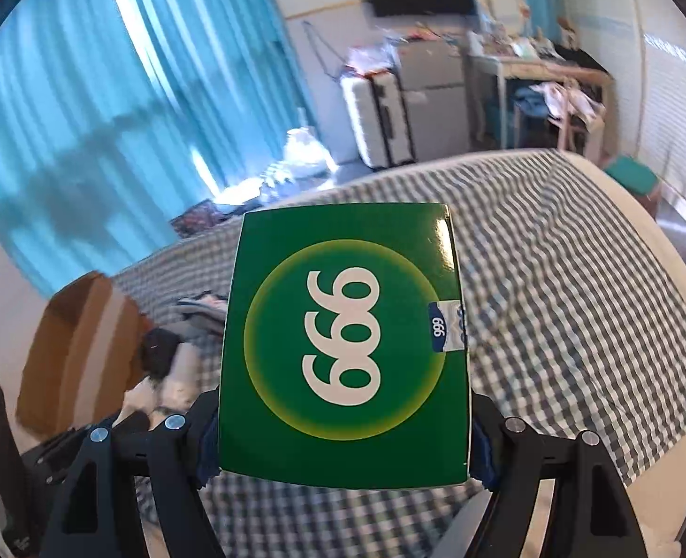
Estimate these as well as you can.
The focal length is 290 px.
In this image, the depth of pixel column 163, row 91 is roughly 1.39 meters.
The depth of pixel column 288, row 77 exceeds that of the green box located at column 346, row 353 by 1.49 meters.
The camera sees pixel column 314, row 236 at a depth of 0.10 meters.
